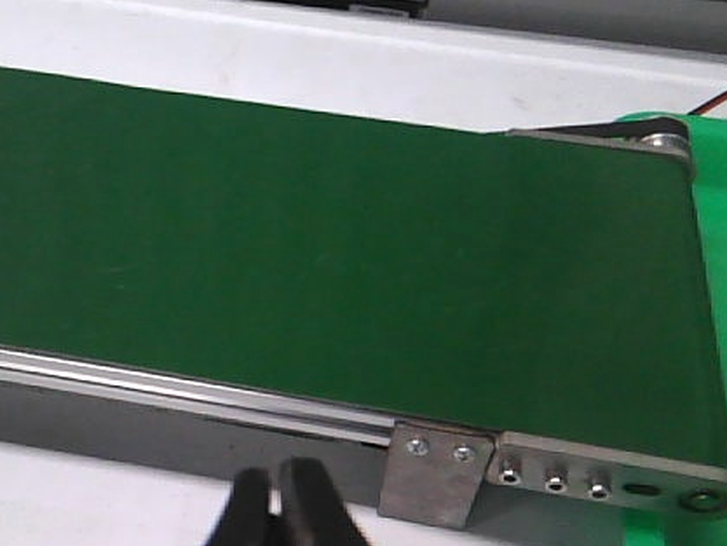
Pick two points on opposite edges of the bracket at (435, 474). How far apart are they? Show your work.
True size ≈ 3.4 cm
Endpoints: (385, 465), (481, 484)
Size in pixels = sqrt((481 - 385)^2 + (484 - 465)^2) = 98 px
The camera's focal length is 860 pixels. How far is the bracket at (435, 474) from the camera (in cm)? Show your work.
Depth = focal length * true size / size in pixels = 860 * 3.4 / 98 = 29.8 cm
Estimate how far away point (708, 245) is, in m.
0.42
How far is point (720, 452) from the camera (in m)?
0.28
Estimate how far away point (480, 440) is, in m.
0.28
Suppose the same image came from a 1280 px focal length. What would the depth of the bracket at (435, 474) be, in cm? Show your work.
Depth = focal length * true size / size in pixels = 1280 * 3.4 / 98 = 44.4 cm
